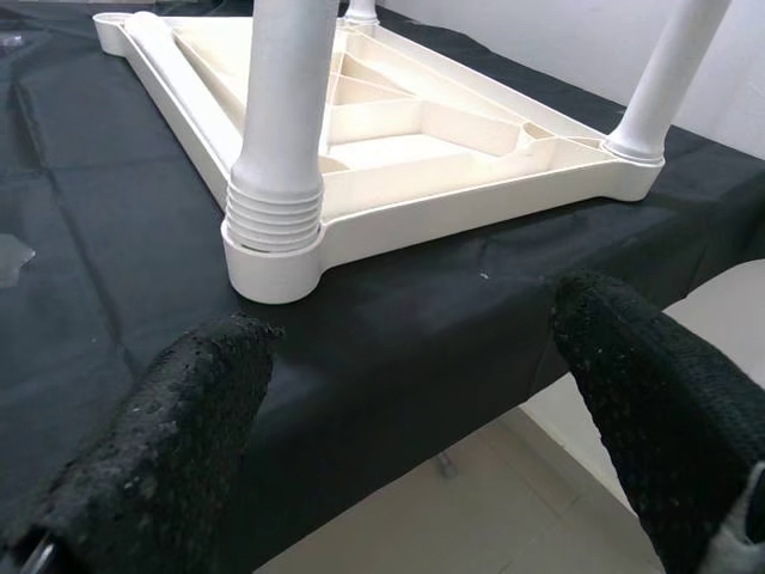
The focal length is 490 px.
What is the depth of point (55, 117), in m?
0.41
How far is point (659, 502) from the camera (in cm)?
7.0
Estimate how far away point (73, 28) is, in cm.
61.0
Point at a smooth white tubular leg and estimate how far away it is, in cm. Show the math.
Location: (277, 184)
Opposite edges: (245, 120), (321, 128)
Size in pixels = sqrt((321 - 245)^2 + (128 - 120)^2) = 76 px
Real size ≈ 3.5 cm
Distance = focal length * real size / size in pixels = 490 * 3.5 / 76 = 22.6 cm
